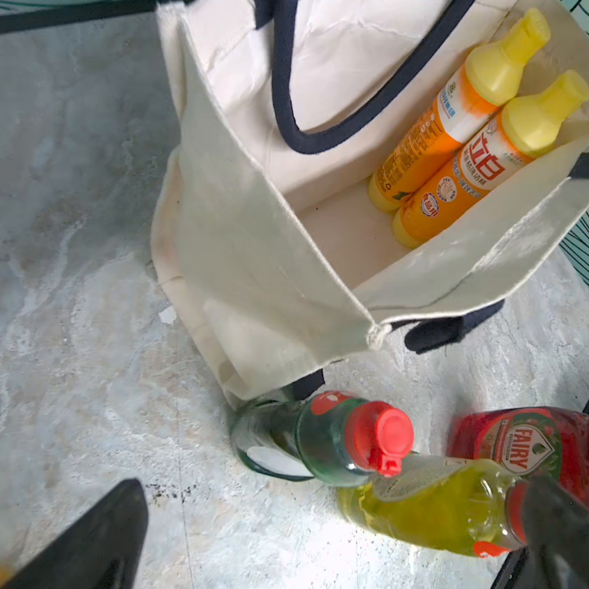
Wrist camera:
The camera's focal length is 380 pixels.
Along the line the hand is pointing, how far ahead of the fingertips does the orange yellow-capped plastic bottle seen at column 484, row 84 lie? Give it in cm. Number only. 30.6
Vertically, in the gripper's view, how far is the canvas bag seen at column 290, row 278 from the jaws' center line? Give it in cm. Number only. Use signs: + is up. 1.6
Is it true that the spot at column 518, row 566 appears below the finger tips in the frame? yes
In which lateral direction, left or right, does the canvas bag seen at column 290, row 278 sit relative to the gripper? left
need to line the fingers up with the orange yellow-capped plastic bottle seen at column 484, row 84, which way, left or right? right
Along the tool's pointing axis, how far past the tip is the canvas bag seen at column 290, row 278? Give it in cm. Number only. 7.7
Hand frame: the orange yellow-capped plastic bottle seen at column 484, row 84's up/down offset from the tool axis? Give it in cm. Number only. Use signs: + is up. 7.9
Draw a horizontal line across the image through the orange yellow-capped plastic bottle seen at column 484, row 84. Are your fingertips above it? no
